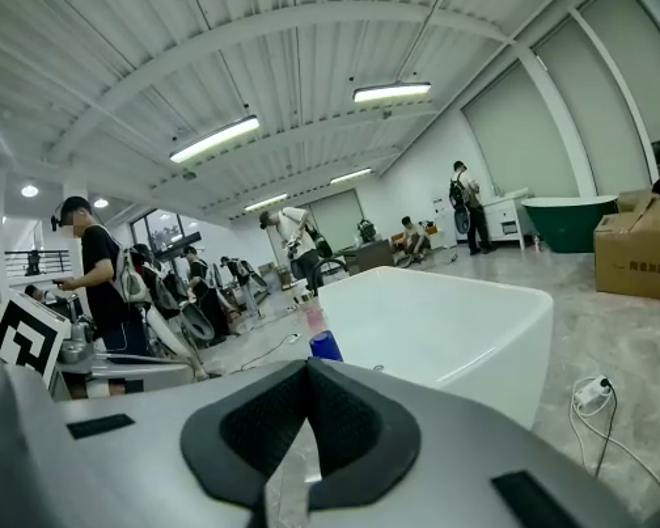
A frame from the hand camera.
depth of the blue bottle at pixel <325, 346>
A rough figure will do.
Approximately 34 centimetres
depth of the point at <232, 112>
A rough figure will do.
Approximately 190 centimetres
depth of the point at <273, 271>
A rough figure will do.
Approximately 462 centimetres
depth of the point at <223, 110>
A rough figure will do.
Approximately 181 centimetres
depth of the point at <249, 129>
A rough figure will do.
Approximately 194 centimetres
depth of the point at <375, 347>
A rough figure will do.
Approximately 135 centimetres
